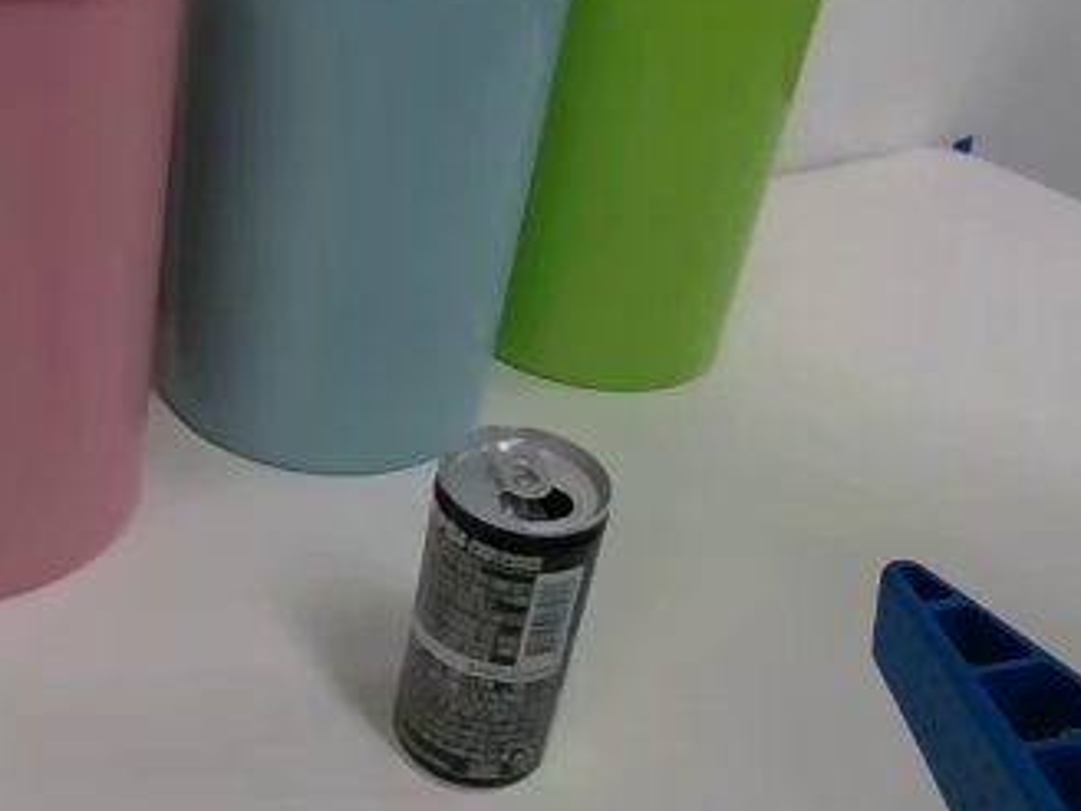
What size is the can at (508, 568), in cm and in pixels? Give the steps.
Actual size ≈ 11.2 cm
Endpoints: (469, 786), (533, 429)
Apparent size = √((533 − 469)² + (786 − 429)²) = 363 px
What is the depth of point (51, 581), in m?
0.465
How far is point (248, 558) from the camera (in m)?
0.494
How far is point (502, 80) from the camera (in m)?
0.487
